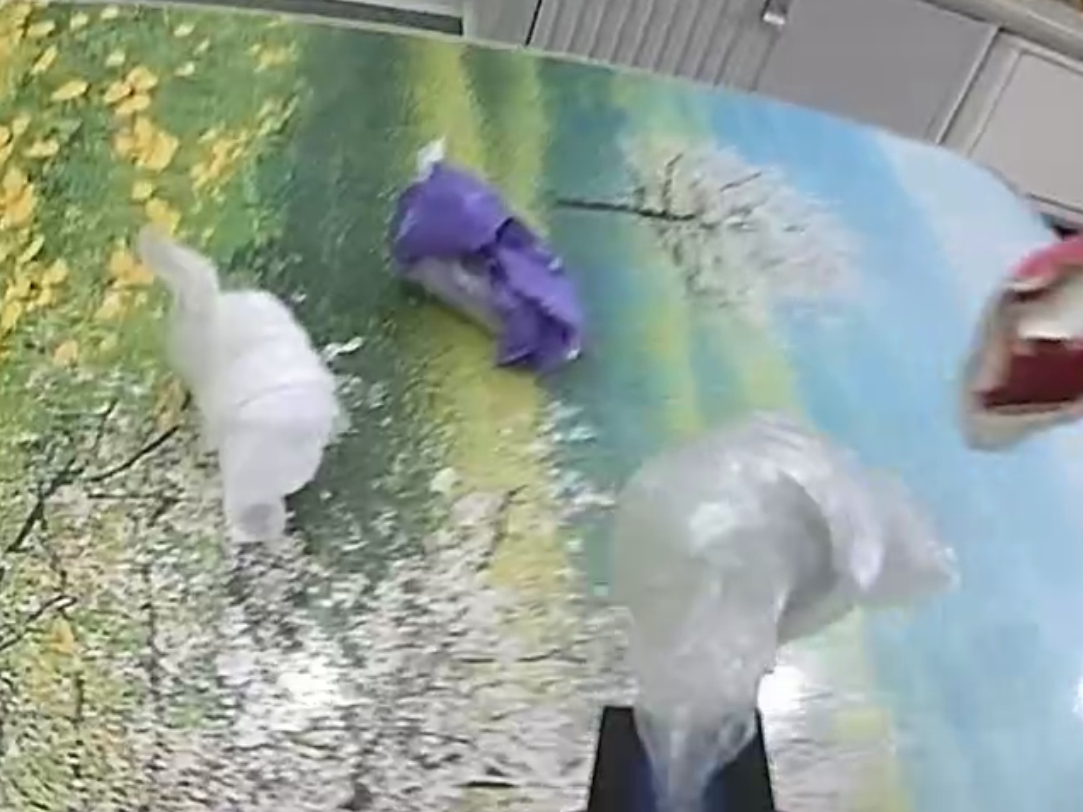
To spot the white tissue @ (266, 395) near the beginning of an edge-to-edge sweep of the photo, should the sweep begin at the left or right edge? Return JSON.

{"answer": "left"}

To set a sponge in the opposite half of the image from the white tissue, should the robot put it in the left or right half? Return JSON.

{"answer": "right"}

